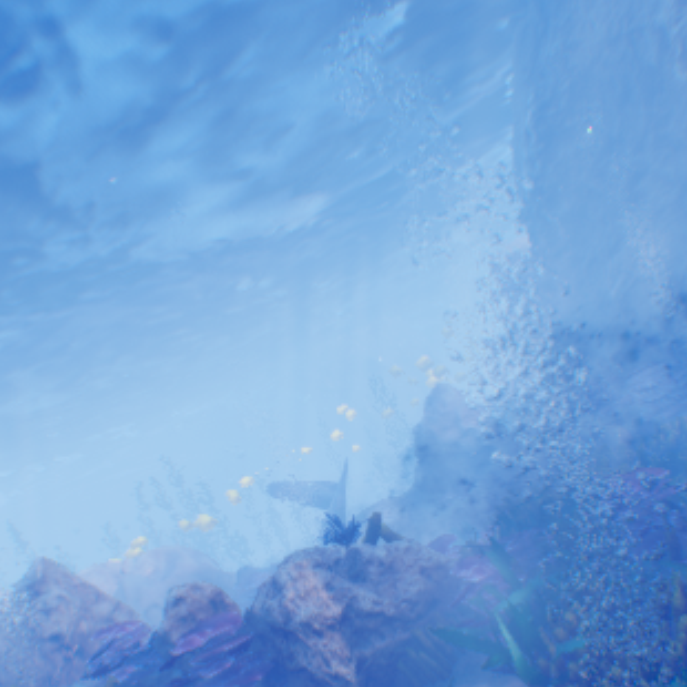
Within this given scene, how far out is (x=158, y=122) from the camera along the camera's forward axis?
17.0 metres

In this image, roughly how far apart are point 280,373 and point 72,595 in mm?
49277

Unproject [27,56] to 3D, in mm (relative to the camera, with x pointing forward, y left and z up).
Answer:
(13215, 5437, 4735)

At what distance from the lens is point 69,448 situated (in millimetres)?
50749

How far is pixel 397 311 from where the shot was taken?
56.8 meters

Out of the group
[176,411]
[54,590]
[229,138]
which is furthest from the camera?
[176,411]

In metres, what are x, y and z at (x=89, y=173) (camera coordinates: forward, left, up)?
(17.60, 5.98, 3.77)

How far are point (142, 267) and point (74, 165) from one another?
304 inches

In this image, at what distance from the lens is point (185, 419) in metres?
62.3

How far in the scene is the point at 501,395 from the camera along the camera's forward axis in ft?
96.3

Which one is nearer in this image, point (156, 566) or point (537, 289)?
point (156, 566)

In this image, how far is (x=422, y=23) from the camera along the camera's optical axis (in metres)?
18.3

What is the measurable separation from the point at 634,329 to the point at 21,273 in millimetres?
17190

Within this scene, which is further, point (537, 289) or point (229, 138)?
point (537, 289)

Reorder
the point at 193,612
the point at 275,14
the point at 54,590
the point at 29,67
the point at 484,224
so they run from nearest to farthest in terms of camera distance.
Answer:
the point at 193,612 → the point at 54,590 → the point at 29,67 → the point at 275,14 → the point at 484,224

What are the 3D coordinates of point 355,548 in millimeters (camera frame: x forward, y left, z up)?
(9112, -157, -2770)

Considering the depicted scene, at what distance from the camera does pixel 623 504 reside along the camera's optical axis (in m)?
9.27

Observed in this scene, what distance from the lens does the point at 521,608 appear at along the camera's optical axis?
7565 mm

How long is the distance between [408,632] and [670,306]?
1277 centimetres

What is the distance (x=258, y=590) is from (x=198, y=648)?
1.08 m

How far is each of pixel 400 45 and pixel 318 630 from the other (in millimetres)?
14892

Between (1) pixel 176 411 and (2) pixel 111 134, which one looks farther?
(1) pixel 176 411

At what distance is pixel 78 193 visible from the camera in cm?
1821
